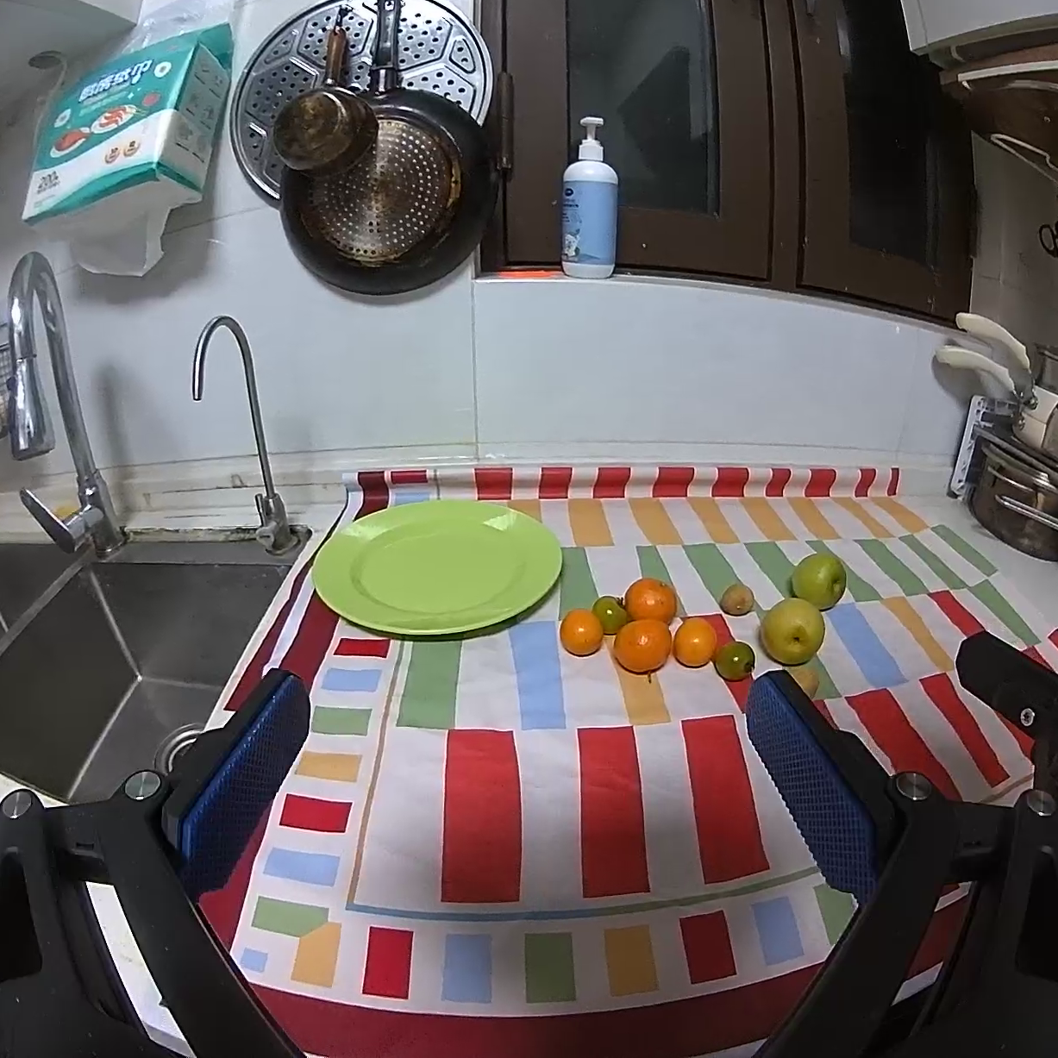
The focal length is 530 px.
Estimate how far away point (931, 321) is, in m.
0.595
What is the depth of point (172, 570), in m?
0.511
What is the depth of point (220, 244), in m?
0.467
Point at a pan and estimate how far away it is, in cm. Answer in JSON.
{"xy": [392, 222], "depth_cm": 44.2}
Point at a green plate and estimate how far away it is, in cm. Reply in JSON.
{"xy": [421, 569], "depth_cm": 46.8}
